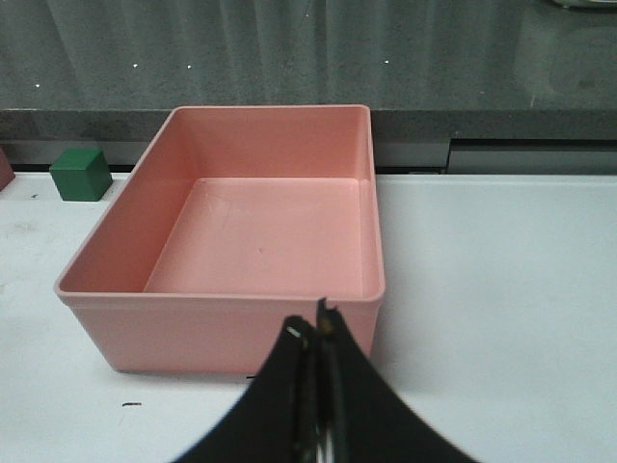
I need the depth offset of the point at (485, 327) relative to the point at (538, 433), please. (in centimetres)
Answer: 7.8
I need the depth offset of the point at (452, 43) relative to the point at (565, 444), please. (in centimetres)
Answer: 39.8
I need the depth offset of the point at (562, 154) relative to the point at (83, 258), please. (in centimetres)
Answer: 22.4
Give me the direct distance from the point at (562, 154) to the point at (32, 254). (in centimetres)
Answer: 64.3
Distance from camera to the point at (32, 254): does it exceed 30 cm? True or false?
Answer: true
Can you measure the point at (538, 433) to the point at (452, 43), in centimetres?
Answer: 58.4
